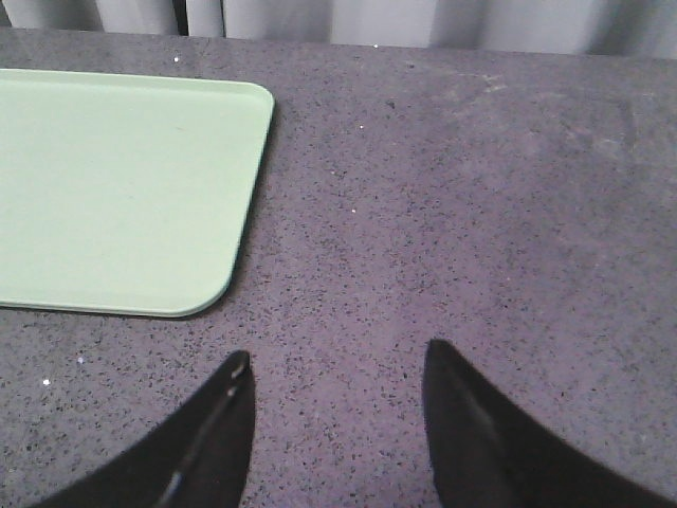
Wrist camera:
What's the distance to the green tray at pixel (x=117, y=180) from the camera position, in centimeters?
43cm
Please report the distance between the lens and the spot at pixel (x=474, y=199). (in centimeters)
42cm
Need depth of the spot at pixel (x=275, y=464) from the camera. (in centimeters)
29cm
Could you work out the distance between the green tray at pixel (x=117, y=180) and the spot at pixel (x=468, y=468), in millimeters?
404mm
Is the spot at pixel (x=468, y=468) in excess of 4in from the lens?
Nope
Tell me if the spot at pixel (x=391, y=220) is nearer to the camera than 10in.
Nope
